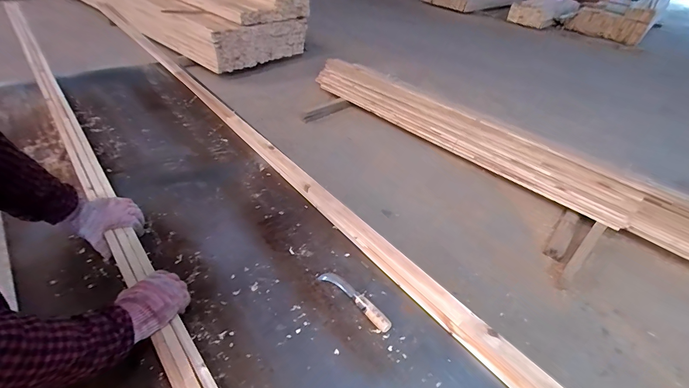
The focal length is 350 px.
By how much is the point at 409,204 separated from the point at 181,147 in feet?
5.128

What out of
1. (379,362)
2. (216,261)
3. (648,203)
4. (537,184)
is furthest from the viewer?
(537,184)

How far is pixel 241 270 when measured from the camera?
0.754 meters

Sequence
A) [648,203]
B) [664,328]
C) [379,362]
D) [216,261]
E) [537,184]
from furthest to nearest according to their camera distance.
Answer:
[537,184]
[648,203]
[664,328]
[216,261]
[379,362]

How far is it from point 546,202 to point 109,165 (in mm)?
2463

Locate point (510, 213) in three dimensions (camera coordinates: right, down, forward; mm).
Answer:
(1100, 126, 2288)

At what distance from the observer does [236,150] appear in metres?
1.108

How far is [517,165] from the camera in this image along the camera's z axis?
2428mm

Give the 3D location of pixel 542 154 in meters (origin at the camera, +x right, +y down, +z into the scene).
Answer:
(1.343, -0.272, 2.348)

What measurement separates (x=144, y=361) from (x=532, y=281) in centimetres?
179.3

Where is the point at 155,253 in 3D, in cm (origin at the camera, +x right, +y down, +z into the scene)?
(-42.4, 13.3, 77.3)

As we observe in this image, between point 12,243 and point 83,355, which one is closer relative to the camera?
point 83,355

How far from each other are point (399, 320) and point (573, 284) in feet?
4.993

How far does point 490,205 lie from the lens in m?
2.363

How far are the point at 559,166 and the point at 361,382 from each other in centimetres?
226.6

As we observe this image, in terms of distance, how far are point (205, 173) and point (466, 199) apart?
6.203ft

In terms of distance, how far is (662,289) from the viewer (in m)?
1.848

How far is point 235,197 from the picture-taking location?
0.941 metres

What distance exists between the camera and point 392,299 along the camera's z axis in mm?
726

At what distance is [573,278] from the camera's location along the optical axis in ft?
5.859

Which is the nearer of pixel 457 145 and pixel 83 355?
pixel 83 355

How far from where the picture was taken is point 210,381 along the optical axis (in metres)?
0.539

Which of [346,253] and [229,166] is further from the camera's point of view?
[229,166]
